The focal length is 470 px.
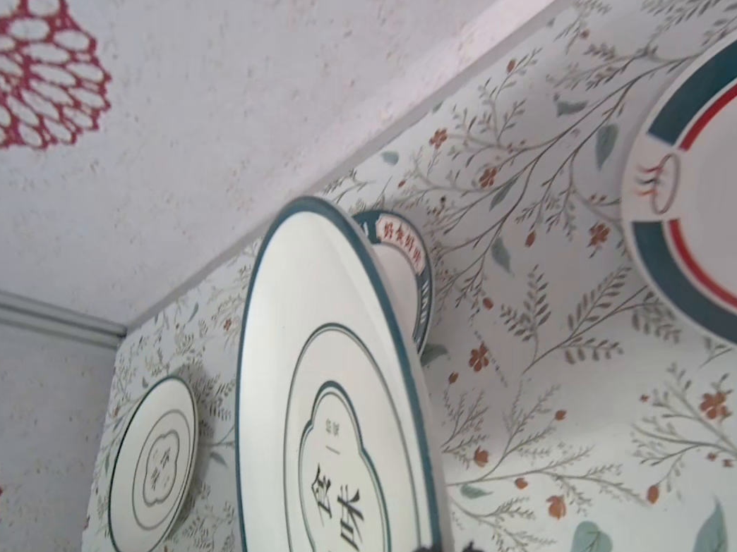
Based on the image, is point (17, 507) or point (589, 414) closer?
point (589, 414)

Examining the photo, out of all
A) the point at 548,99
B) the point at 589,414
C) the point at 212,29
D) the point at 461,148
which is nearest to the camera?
the point at 589,414

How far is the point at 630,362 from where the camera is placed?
24.2cm

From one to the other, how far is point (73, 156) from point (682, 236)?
0.570m

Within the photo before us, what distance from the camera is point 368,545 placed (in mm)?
151

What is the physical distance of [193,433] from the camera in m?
0.522

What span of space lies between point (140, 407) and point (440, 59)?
1.668 feet

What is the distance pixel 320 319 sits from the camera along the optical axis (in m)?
0.179

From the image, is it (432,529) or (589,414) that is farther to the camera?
(589,414)

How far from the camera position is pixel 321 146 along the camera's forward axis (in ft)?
1.786

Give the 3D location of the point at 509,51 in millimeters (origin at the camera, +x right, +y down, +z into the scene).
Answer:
(120, -175, 395)

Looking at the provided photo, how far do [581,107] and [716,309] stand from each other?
0.172 meters

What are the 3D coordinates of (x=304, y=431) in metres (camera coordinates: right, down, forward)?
(-0.024, 0.059, 0.194)

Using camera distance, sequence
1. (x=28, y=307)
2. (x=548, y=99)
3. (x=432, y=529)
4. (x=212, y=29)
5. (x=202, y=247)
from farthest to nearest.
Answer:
1. (x=28, y=307)
2. (x=202, y=247)
3. (x=212, y=29)
4. (x=548, y=99)
5. (x=432, y=529)

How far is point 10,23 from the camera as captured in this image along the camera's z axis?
0.442 meters

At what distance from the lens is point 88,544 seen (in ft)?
2.097

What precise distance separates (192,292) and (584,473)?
0.560 m

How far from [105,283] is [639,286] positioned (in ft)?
2.356

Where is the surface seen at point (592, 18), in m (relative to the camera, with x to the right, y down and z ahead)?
(0.169, -0.179, 0.343)

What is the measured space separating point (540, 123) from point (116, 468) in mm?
595

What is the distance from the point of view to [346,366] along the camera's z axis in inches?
6.42

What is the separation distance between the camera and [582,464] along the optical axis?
243 millimetres

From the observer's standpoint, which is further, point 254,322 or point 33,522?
point 33,522
